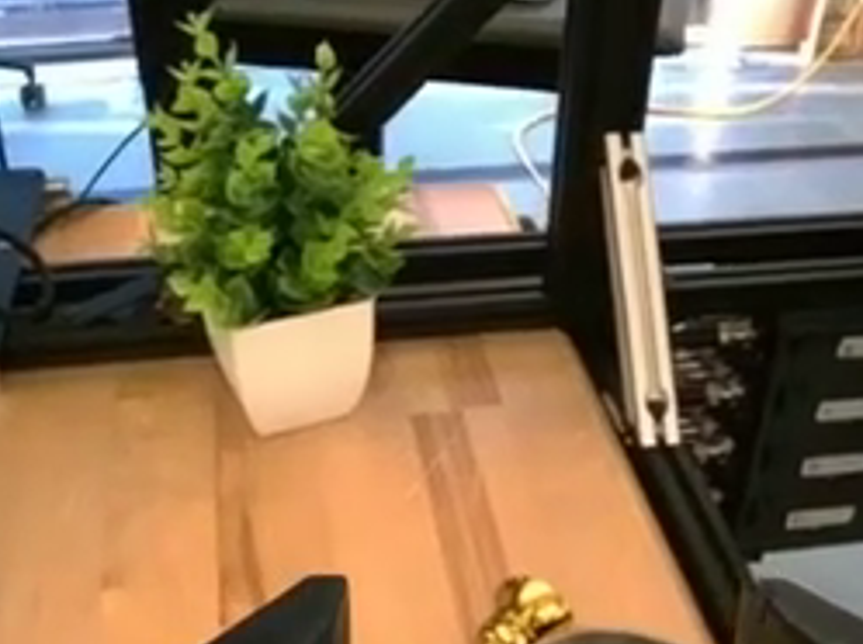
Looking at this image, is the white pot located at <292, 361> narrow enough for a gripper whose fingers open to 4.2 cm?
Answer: No.
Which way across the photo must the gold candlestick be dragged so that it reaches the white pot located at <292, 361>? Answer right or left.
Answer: left
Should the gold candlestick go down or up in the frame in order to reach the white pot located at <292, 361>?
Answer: up
